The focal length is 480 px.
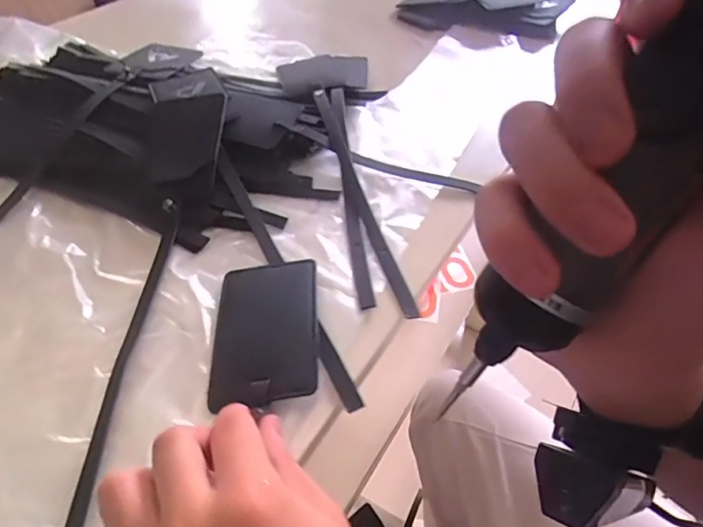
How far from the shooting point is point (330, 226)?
35.1 cm

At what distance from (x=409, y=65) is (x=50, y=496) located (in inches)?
19.70

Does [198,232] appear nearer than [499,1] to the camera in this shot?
Yes

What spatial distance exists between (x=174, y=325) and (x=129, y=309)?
0.106 ft

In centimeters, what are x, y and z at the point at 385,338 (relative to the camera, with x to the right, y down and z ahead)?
(2.1, 4.6, 29.3)

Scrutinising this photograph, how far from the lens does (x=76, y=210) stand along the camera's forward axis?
361 millimetres

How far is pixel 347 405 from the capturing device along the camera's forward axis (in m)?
0.260

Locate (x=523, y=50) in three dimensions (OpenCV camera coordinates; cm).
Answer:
(20.4, -25.3, 57.0)

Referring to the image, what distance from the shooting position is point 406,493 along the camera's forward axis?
2.302 ft

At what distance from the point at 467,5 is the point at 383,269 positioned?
0.405 metres

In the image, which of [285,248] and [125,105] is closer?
[285,248]

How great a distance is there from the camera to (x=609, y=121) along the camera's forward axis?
12.3 cm

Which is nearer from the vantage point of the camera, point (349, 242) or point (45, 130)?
point (349, 242)

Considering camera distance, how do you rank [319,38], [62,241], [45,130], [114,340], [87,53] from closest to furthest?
[114,340]
[62,241]
[45,130]
[87,53]
[319,38]

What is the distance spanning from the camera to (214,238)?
1.126 ft

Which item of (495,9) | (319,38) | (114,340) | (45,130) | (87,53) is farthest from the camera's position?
(319,38)

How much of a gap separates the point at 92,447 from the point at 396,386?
45.1cm

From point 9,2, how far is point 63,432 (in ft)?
6.837

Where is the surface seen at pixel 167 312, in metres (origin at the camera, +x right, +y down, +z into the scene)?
(-0.115, 0.031, 0.299)

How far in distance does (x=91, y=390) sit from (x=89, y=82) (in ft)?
0.973

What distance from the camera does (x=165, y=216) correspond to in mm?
346

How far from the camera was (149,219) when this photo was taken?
350 mm

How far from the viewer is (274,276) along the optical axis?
1.029 feet
